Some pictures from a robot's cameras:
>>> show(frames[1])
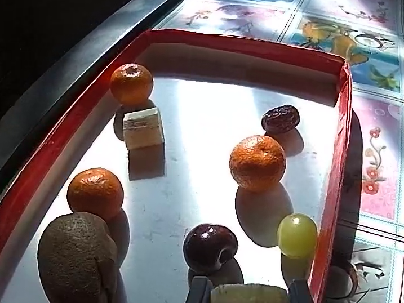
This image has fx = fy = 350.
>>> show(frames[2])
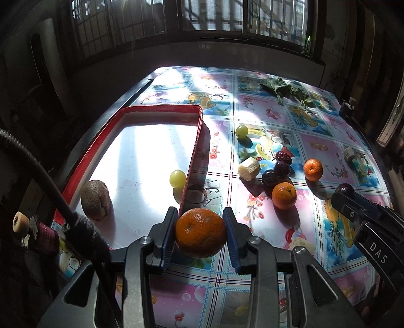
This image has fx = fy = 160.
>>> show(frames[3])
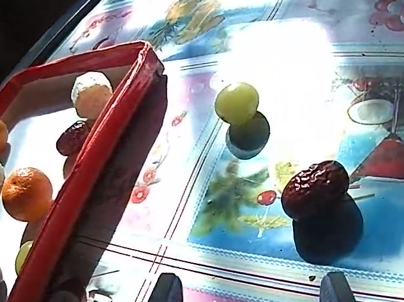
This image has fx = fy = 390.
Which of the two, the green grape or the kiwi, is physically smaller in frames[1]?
The green grape.

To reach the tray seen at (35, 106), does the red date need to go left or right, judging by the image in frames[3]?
Left.

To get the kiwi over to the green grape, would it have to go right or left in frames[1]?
Right.

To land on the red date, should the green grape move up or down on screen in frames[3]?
Down.

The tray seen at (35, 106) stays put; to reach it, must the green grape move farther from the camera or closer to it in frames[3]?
Farther.

